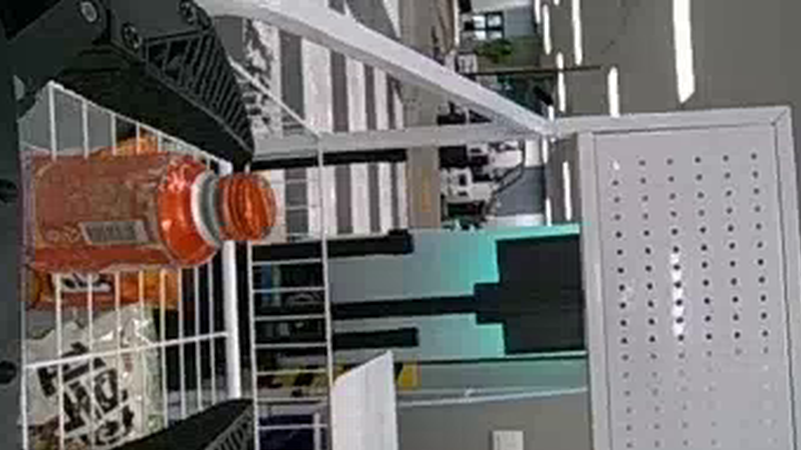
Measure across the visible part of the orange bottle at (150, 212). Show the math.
Physical size: about 6.1 cm
Edge pixels: (148, 152), (153, 264)
Size in pixels = sqrt((153 - 148)^2 + (264 - 152)^2) = 112 px
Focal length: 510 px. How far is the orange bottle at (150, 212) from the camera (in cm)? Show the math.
Depth = focal length * physical size / size in pixels = 510 * 6.1 / 112 = 27.8 cm
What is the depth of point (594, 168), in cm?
46.7
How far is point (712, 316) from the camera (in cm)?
45.6
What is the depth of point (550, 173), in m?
7.910
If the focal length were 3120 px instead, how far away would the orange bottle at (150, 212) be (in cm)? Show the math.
Depth = focal length * physical size / size in pixels = 3120 * 6.1 / 112 = 169.9 cm
